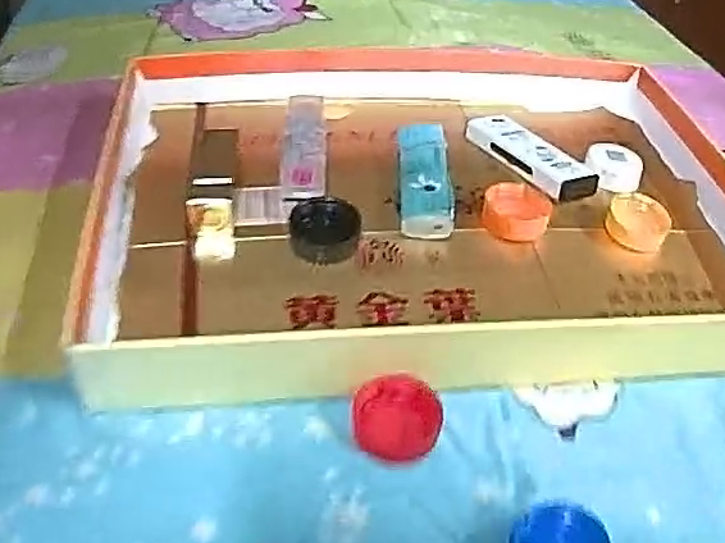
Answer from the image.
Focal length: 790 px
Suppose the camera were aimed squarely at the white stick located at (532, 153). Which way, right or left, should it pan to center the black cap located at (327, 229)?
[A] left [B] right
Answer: A
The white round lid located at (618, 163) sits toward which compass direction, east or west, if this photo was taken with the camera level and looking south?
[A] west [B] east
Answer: A
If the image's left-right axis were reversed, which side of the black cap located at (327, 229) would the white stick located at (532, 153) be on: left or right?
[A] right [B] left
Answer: B
